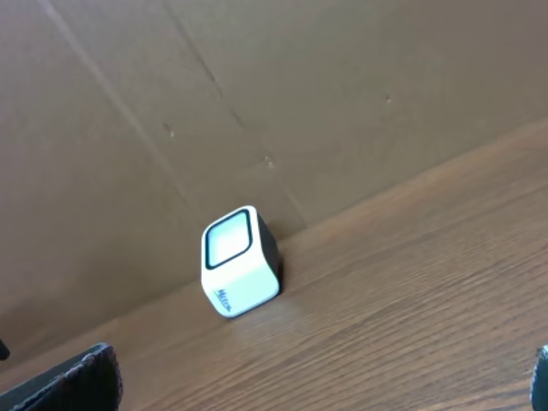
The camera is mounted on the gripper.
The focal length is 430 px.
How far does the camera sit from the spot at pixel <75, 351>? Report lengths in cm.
About 78.7 cm

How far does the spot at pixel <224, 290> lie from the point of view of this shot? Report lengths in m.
About 0.535 m

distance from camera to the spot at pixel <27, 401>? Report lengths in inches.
About 2.8 in

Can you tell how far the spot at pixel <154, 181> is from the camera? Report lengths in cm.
About 68.3 cm

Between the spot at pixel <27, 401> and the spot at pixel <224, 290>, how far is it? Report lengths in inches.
About 18.5 in

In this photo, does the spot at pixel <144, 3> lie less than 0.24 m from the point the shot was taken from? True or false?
False

